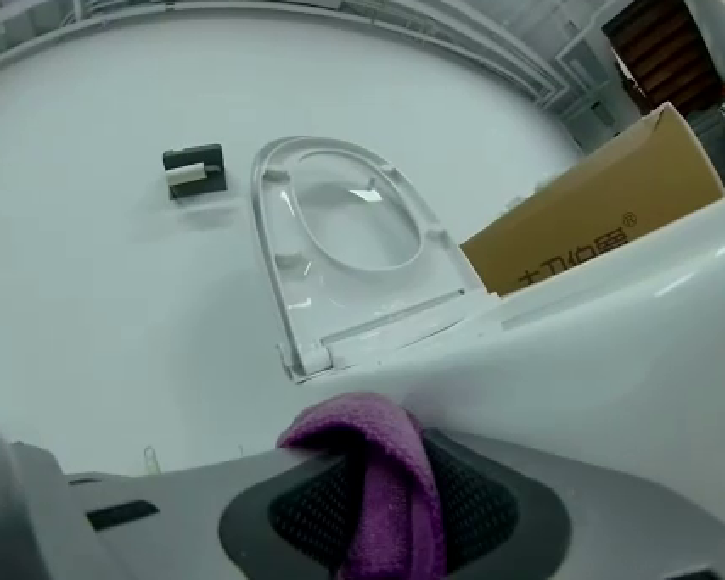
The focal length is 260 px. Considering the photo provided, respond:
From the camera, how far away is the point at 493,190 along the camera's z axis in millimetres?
1200

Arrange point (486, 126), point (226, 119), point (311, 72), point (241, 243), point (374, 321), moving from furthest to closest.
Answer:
point (486, 126) > point (311, 72) > point (226, 119) > point (241, 243) > point (374, 321)

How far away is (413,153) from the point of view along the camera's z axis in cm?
105.9

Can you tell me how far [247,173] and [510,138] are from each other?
1.846 meters

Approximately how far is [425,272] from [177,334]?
0.583m

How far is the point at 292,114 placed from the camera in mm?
903

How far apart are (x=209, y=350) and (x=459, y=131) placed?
158.6 cm

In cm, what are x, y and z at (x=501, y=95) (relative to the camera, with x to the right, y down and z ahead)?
(127.5, -191.9, 192.3)

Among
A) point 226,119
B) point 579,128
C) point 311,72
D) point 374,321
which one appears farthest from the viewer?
point 579,128

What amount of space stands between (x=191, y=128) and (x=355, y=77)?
0.875m

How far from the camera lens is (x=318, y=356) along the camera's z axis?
32.1cm

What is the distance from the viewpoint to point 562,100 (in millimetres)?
2486

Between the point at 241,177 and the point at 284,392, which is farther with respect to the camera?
the point at 241,177

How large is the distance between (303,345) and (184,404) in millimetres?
422

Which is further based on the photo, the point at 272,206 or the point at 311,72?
the point at 311,72

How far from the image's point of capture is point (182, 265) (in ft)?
1.988

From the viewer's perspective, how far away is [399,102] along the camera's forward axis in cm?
118.7

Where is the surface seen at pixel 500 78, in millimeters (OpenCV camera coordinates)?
(1462, -2442, 2183)

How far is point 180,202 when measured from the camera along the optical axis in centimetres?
65.5

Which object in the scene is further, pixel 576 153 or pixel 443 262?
pixel 576 153

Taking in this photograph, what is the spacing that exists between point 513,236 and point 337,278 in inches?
23.09

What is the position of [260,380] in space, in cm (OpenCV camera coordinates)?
(-24.6, 21.3, 57.8)

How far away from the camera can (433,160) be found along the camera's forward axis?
1099mm
